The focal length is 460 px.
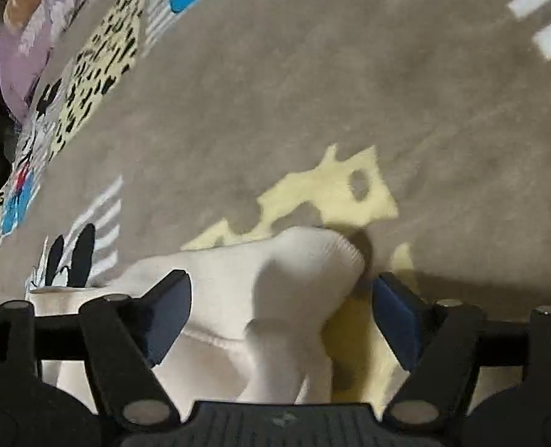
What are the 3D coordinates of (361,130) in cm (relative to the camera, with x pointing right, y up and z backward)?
(3.8, 4.0, -19.4)

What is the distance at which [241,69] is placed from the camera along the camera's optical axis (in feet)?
0.931

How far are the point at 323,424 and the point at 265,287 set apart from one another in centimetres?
10.8

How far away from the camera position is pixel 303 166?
214mm

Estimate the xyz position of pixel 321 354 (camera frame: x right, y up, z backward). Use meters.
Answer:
(0.015, -0.045, -0.151)

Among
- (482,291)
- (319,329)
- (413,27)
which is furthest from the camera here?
(413,27)

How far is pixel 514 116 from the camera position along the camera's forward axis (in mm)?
141

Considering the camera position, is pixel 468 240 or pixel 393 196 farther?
pixel 393 196

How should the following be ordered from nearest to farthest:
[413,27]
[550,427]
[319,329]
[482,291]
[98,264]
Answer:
[550,427] → [482,291] → [319,329] → [413,27] → [98,264]

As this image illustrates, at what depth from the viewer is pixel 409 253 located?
0.160m

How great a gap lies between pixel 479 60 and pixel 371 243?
0.084 metres

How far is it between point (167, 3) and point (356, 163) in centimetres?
37.3

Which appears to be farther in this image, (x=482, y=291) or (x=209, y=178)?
(x=209, y=178)

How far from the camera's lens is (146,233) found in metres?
0.307

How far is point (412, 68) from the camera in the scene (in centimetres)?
18.1

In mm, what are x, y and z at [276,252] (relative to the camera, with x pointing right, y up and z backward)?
(0, -11, -170)

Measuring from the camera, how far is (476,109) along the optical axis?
154 millimetres

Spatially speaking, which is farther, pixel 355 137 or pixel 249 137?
pixel 249 137

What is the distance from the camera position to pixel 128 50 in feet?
1.624

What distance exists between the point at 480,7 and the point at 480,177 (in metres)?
0.077

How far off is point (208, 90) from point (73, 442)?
0.932 feet

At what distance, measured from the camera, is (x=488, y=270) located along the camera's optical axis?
0.136 metres

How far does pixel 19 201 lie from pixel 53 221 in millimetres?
289
